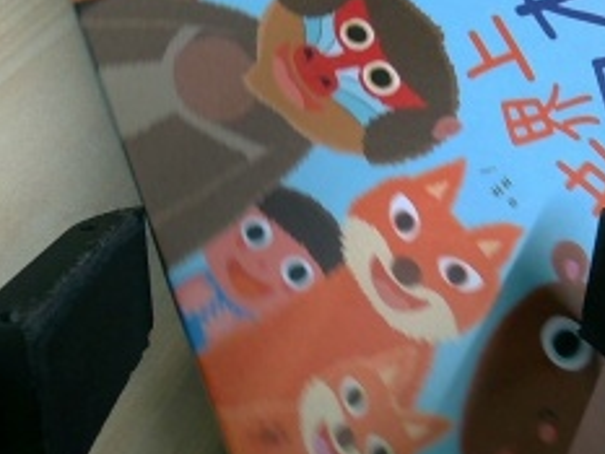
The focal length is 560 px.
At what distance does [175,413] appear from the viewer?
12.1 cm

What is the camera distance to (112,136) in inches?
5.33

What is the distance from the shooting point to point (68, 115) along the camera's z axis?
135mm

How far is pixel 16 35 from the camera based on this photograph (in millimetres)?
139

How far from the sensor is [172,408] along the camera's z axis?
121 mm

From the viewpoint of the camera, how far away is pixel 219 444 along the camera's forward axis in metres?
0.120

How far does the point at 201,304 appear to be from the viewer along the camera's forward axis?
0.090 m

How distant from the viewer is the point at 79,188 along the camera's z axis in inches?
5.15
